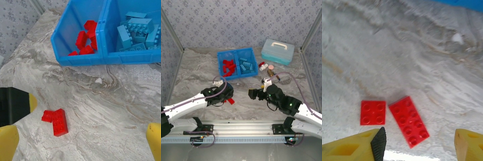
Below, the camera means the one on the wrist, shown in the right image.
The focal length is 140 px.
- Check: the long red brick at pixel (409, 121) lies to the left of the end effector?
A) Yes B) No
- A)
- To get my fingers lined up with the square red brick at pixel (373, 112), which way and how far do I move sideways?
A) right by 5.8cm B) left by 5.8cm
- B)
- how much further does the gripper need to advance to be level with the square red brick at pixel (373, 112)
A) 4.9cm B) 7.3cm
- B)
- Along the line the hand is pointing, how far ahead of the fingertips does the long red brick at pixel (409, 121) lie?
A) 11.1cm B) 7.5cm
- B)
